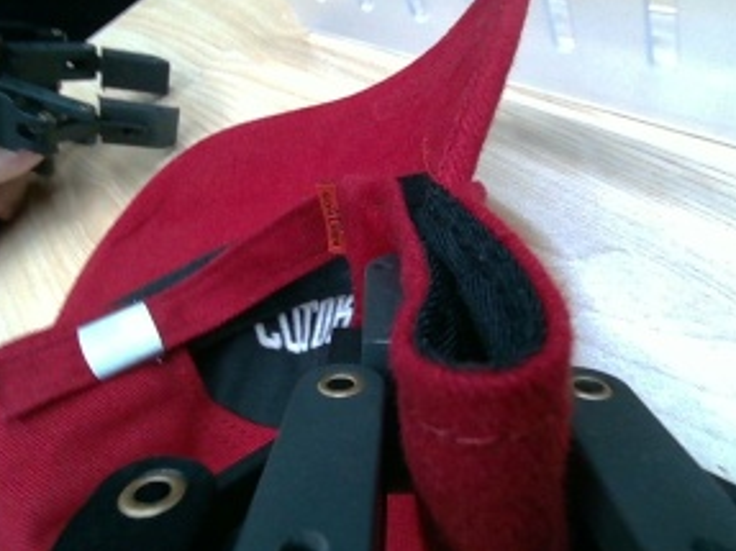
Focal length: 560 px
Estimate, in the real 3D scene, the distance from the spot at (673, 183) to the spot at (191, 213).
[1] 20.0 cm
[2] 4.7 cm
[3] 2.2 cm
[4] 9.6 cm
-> 1
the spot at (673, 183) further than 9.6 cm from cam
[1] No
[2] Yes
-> 2
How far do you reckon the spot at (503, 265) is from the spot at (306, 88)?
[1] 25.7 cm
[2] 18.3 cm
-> 1
